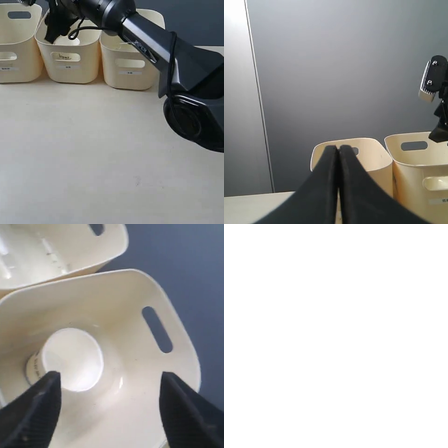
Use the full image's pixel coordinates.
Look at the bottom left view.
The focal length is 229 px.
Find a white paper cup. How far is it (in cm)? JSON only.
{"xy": [69, 359], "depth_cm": 24.9}
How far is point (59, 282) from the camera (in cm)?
21.4
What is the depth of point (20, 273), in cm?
35.2
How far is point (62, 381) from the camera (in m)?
0.234
